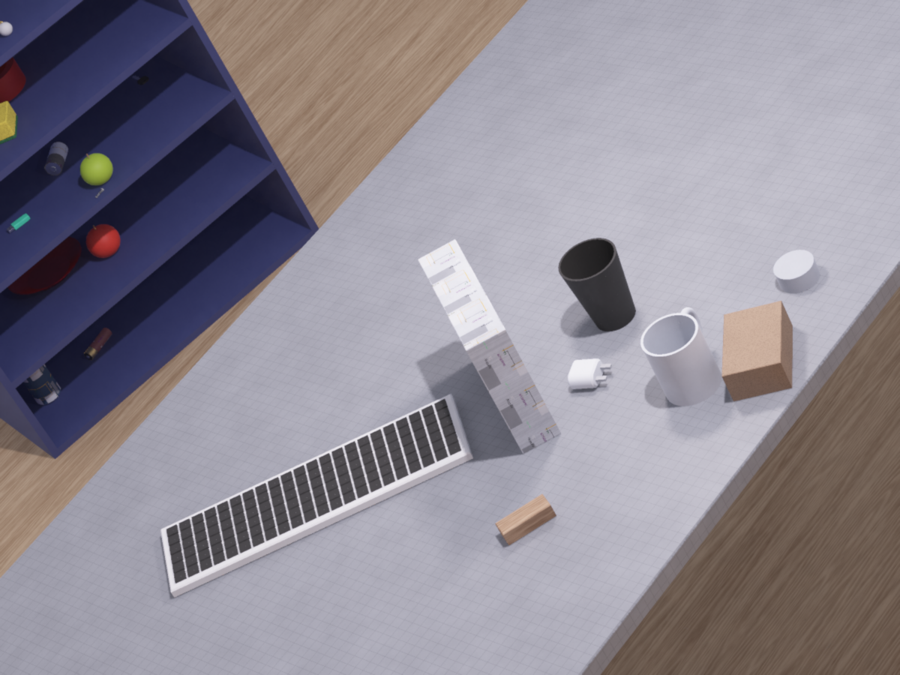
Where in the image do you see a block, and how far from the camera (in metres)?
(526, 519), 3.404 metres

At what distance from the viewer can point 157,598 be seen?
11.858 feet

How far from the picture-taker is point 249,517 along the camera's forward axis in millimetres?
3633

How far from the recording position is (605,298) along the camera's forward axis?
11.779 feet

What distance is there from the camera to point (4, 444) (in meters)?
5.295

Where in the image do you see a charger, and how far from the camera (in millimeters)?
(587, 373), 3554 millimeters

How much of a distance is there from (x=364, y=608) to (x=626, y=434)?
39.6cm

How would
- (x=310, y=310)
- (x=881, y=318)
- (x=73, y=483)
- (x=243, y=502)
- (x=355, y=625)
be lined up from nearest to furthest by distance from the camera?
(x=355, y=625) → (x=243, y=502) → (x=310, y=310) → (x=881, y=318) → (x=73, y=483)

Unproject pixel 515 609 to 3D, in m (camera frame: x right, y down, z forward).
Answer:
(0.079, 0.329, 3.328)

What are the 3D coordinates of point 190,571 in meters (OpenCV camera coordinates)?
(-0.340, 0.306, 3.602)

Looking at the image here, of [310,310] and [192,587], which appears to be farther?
[310,310]

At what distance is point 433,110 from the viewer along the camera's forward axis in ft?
13.751

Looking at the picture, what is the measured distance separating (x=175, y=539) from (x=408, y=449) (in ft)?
1.116

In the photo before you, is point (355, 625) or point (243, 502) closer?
point (355, 625)

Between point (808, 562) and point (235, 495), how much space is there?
39.28 inches

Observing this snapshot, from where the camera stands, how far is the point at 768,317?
345.7 centimetres

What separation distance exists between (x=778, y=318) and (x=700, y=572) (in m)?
0.927

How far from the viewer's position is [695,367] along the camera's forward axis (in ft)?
11.263

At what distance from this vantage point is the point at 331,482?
3616mm
